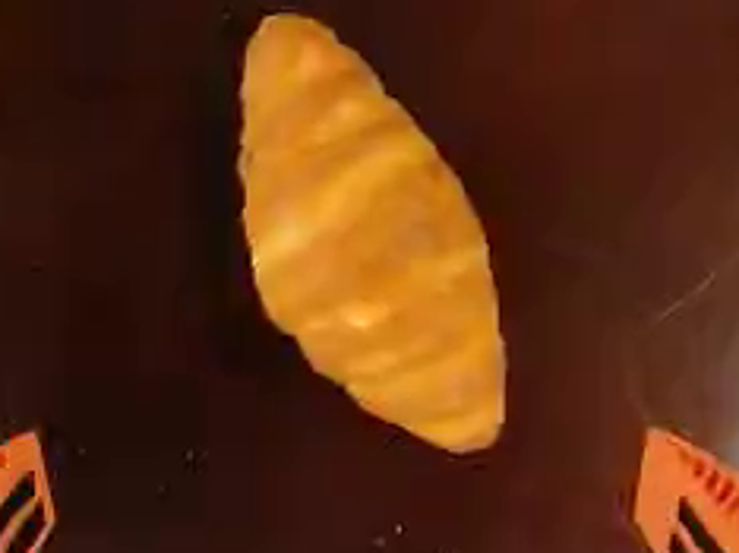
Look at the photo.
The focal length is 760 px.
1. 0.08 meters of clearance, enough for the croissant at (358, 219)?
Yep.
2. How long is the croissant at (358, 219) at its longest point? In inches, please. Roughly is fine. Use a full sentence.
In the real world, the longest dimension of the croissant at (358, 219) is about 5 inches.
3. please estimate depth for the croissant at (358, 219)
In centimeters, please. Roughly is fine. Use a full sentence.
The range from the camera to the croissant at (358, 219) is 21 centimeters.
